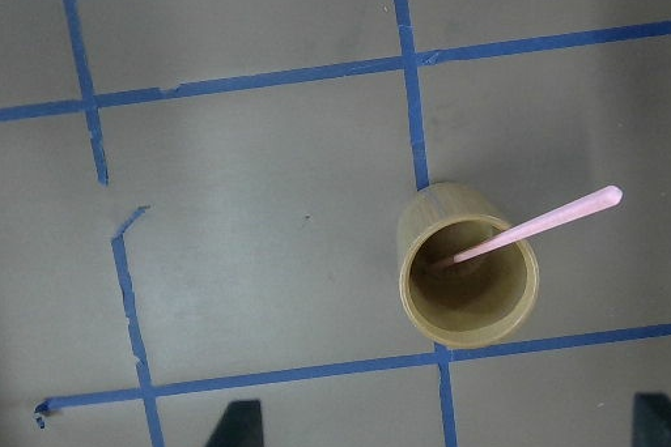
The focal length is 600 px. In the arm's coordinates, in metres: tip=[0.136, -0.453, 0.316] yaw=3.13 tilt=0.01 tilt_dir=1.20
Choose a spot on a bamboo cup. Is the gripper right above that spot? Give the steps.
Bamboo cup: pixel (467, 282)
Where the gripper would land: (417, 221)
Error right in the image ≈ 0.036 m
Error up in the image ≈ -0.043 m
Image right, in the arm's axes = (cos(yaw), sin(yaw)) = (cos(3.13), sin(3.13)) = (-1.000, 0.012)
Image up, in the arm's axes = (-sin(yaw), cos(yaw)) = (-0.012, -1.000)
Move = error right × image right + error up × image up = 0.036 × (-1.000, 0.012) + (-0.043) × (-0.012, -1.000) = (-0.035, 0.043) m
New position = tip + move = (0.136, -0.453) + (-0.035, 0.043) = (0.101, -0.410) m
Length of the move = √((-0.035)² + 0.043²) = 0.055 m
Lined up (within 0.02 m)? 0.055 ≥ 0.02, so no
